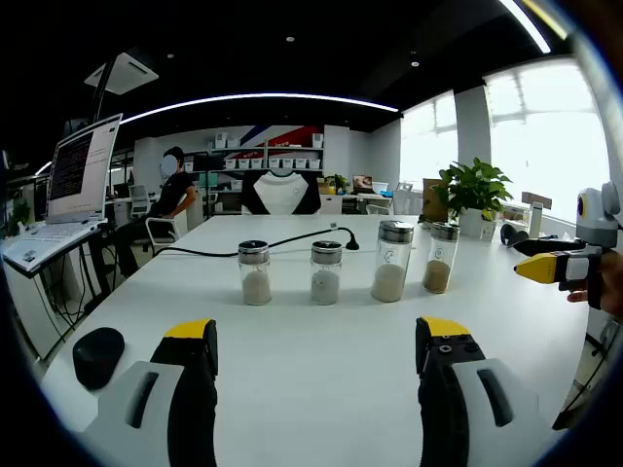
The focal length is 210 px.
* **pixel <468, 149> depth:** 212 centimetres
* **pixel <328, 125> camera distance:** 495 centimetres
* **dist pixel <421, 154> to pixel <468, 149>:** 122 centimetres
